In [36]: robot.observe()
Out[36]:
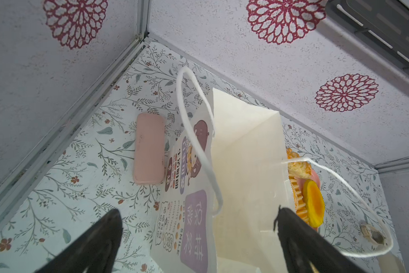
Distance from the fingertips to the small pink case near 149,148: 326 millimetres.
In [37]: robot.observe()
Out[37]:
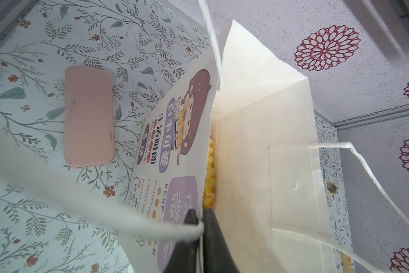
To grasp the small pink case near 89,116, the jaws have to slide left.
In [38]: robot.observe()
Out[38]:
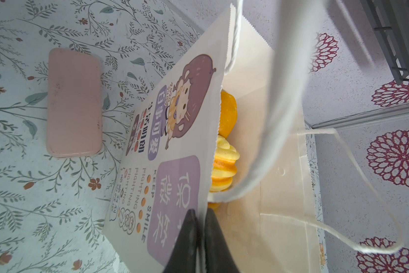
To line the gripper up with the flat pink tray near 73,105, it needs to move 198 millimetres to the left.
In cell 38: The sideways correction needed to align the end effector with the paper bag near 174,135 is 23 millimetres to the left.
